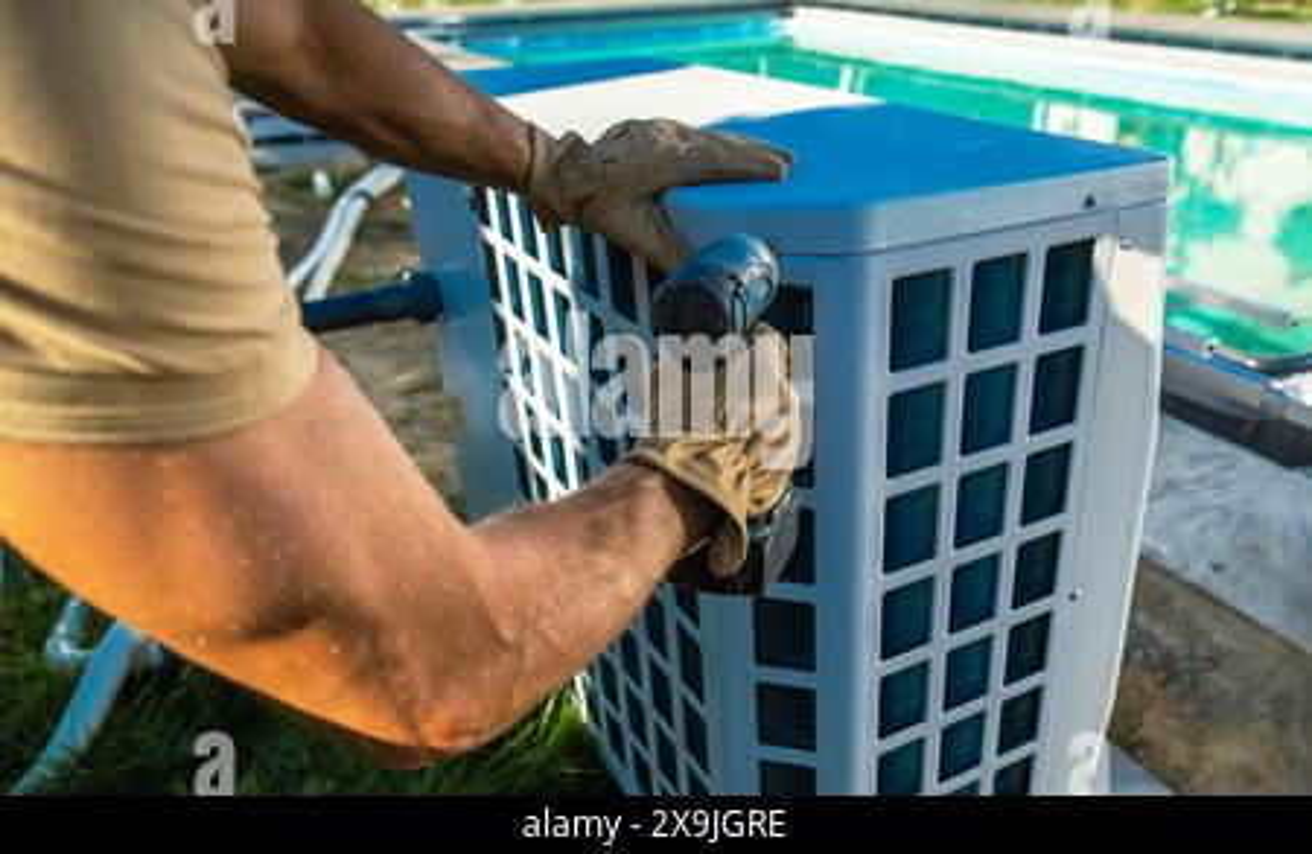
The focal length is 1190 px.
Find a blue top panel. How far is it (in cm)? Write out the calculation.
Pixel: (867, 164)
Edge pixels: (470, 77), (1158, 199)
Span in the image = √((1158 − 470)² + (199 − 77)²) = 699 px
Actual span ≈ 59.9 cm
Depth = focal length × actual span ÷ span in the image = 1190 × 59.9 ÷ 699 = 102.0 cm
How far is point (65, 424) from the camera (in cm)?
63.1
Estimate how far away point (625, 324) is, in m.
1.137
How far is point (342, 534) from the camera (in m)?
0.675
